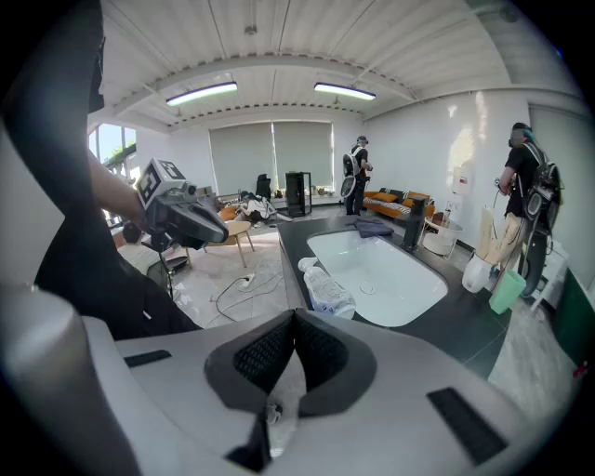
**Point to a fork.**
fork not found

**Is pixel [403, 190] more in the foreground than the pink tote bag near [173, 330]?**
not in frame

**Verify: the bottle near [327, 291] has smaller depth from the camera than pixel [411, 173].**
yes

